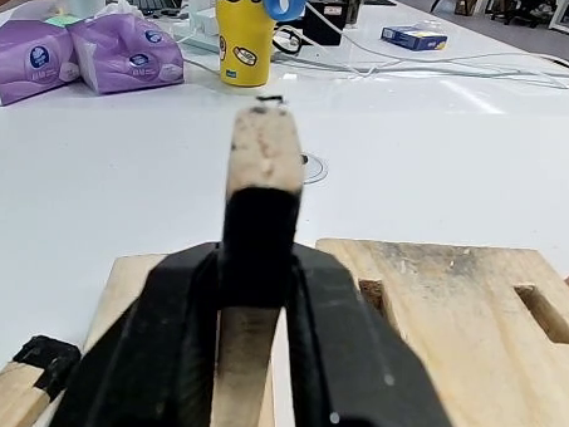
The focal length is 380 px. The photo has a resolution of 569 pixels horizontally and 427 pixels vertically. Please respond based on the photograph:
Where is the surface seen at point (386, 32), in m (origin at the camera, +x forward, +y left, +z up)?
(0.825, -0.206, 0.374)

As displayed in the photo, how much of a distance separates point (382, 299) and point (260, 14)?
1.350ft

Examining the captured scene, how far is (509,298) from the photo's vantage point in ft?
0.68

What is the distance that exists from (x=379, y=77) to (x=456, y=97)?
116mm

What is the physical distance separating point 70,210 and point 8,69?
25.2 cm

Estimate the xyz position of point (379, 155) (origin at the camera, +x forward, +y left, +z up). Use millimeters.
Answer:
(388, -93, 57)

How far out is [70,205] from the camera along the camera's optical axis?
0.27m

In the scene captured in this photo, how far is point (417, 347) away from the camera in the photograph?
0.576 feet

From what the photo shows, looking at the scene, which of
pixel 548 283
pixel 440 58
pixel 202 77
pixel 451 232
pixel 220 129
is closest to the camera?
pixel 548 283

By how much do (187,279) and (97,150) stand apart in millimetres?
316

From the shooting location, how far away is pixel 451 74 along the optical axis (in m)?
0.65

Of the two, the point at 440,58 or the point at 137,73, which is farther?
the point at 440,58

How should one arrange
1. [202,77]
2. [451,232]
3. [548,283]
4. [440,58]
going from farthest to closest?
[440,58], [202,77], [451,232], [548,283]

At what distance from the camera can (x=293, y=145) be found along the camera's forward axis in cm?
7.0

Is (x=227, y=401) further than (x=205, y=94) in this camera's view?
No

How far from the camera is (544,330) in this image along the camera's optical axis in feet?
0.67

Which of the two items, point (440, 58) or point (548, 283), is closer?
point (548, 283)

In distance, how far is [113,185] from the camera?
29.6 cm

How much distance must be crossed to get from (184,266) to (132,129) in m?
0.35

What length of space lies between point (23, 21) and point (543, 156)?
0.59 metres

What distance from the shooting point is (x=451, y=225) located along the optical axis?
29.9 centimetres

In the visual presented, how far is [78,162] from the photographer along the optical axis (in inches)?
12.54

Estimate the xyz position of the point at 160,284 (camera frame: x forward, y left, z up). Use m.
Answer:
(0.074, 0.025, -0.014)
